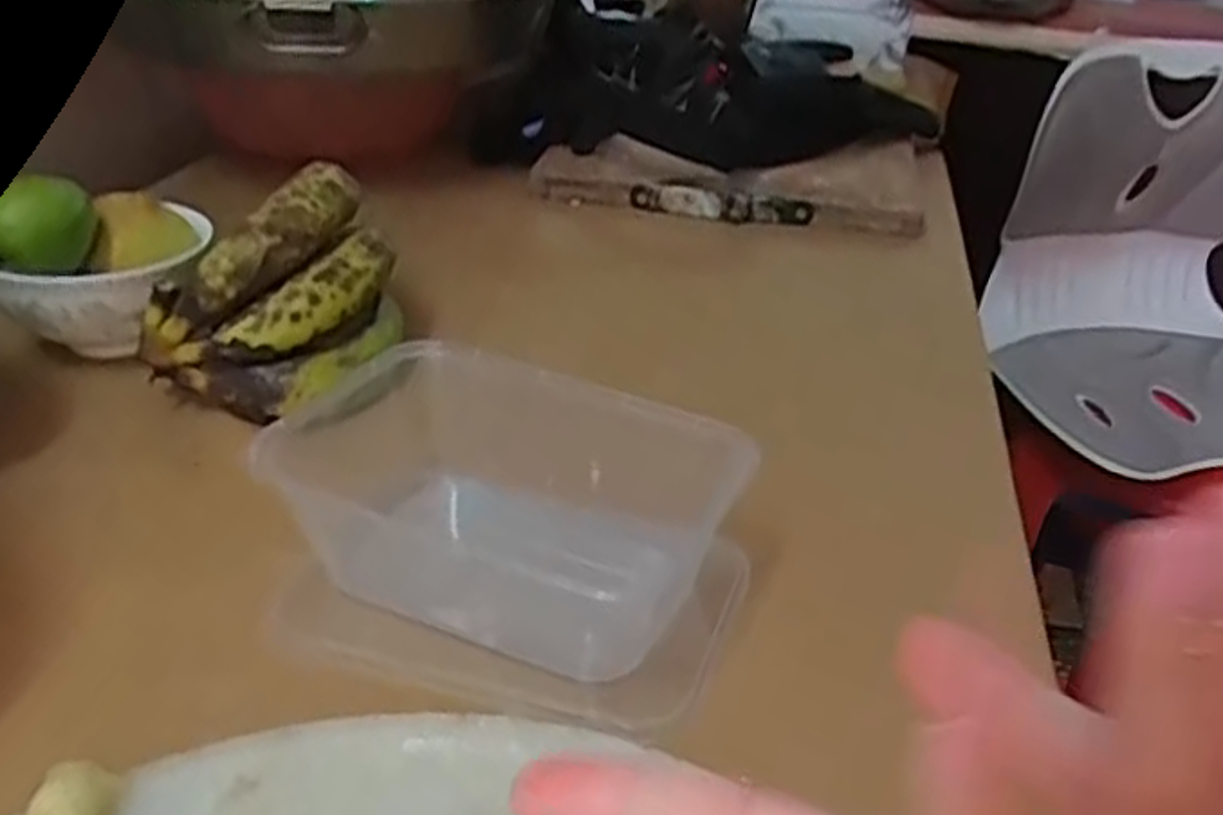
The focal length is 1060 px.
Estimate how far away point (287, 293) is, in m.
0.48
